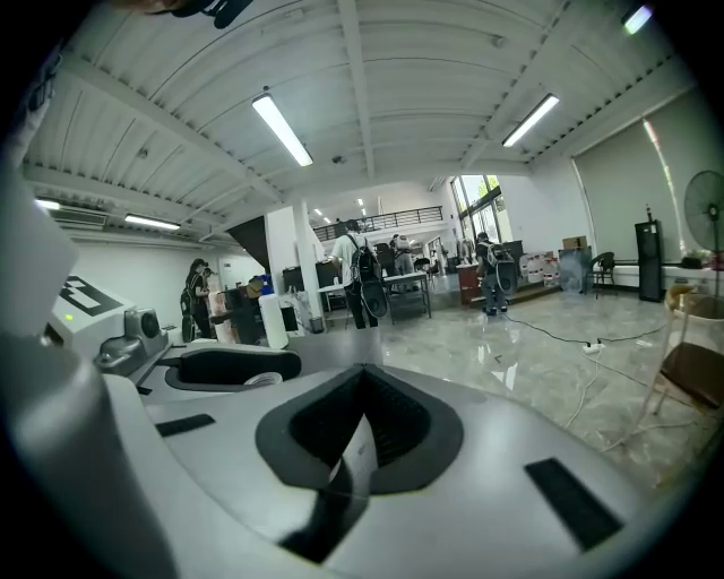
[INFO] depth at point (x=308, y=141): 204cm.
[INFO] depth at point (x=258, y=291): 358cm.
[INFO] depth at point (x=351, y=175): 321cm.
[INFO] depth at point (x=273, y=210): 343cm.
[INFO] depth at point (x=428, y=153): 269cm.
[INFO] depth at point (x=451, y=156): 278cm.
